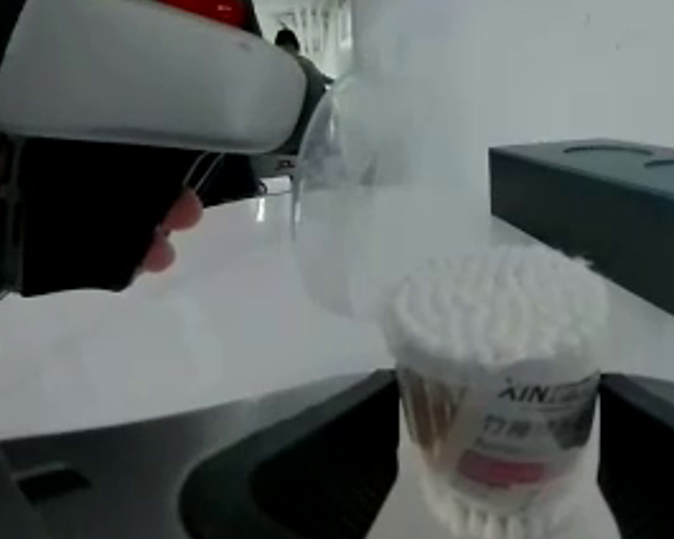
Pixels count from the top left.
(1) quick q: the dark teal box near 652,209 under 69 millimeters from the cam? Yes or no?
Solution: no
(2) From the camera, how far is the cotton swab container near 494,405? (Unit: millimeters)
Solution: 87 millimeters from the camera.
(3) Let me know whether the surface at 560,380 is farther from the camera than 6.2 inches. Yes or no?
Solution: no
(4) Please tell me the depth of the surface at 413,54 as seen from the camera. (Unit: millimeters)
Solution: 1052 millimeters or so.
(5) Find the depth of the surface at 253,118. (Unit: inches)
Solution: That's 3.2 inches.
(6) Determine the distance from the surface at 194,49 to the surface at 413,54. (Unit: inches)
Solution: 46.4 inches or so.
